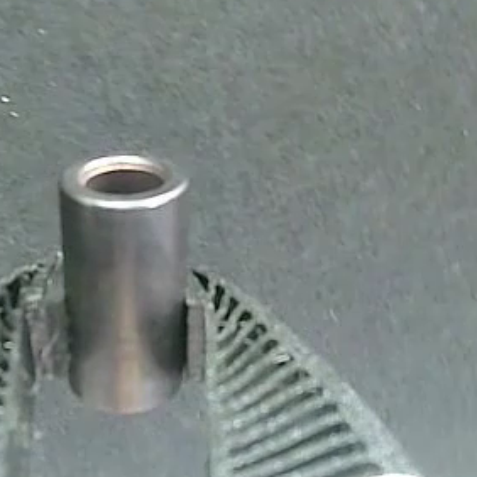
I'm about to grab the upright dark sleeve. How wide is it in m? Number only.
0.019
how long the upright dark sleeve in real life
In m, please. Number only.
0.041
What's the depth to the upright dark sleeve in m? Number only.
0.109
